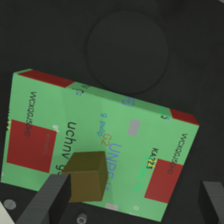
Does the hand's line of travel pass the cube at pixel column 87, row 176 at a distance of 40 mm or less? no
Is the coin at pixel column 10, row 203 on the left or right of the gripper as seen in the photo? left
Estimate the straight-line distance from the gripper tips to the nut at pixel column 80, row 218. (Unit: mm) 229 mm
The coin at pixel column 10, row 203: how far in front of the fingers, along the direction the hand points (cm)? 13.7 cm
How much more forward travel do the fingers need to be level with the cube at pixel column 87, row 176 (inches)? 2.6 in
